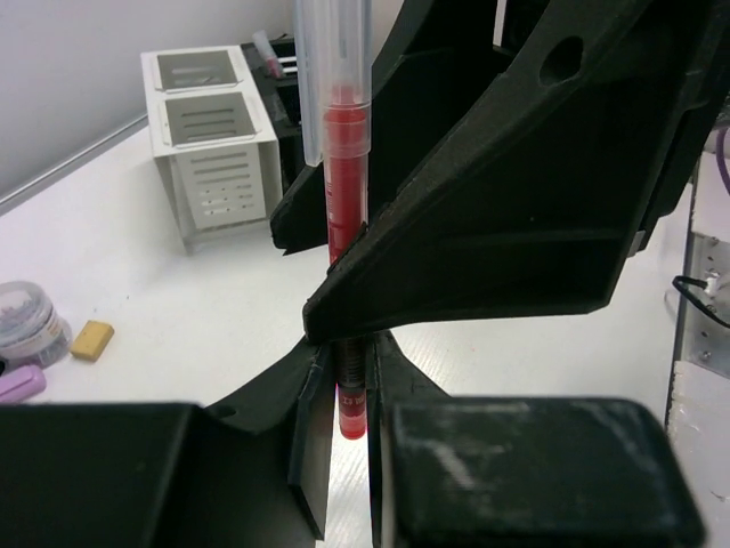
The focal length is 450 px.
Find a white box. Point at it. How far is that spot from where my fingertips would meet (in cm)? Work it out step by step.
Where the fingertips would meet: pixel (350, 328), depth ≈ 14.9 cm
White box: pixel (211, 130), depth ≈ 46.4 cm
Ahead = object depth − fingertip depth = 46.4 − 14.9 = 31.5 cm
Right of the fingertips ≈ -15.8 cm
Down from the fingertips ≈ -17.2 cm
Straight-line distance = √(ahead² + right² + down²) = √(31.5² + (-15.8)² + (-17.2)²) = 39.2 cm
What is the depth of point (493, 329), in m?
0.444
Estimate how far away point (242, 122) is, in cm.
45.1
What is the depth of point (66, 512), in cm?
3.0
